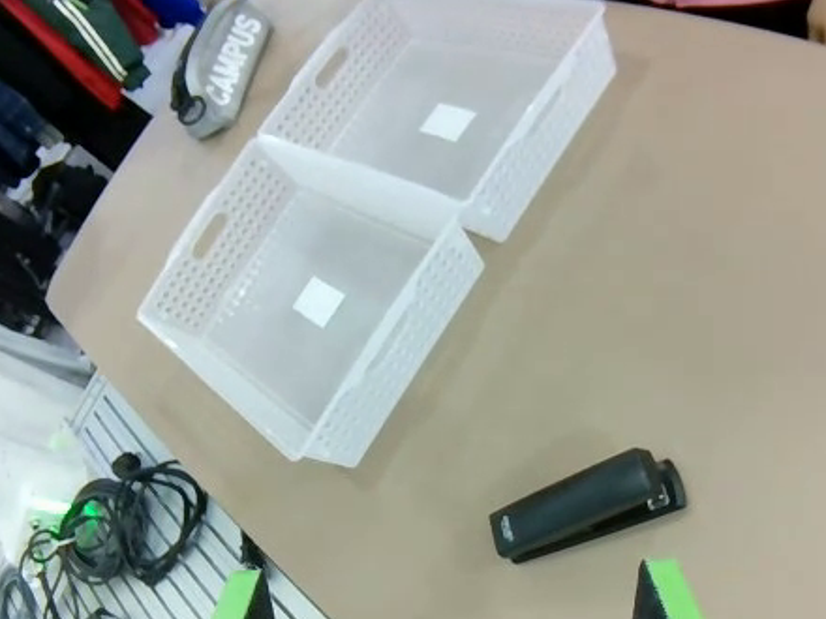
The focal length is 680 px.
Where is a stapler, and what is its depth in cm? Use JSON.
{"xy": [588, 505], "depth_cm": 38.4}
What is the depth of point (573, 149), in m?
0.533
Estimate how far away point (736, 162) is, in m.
0.459
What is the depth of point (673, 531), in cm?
40.1
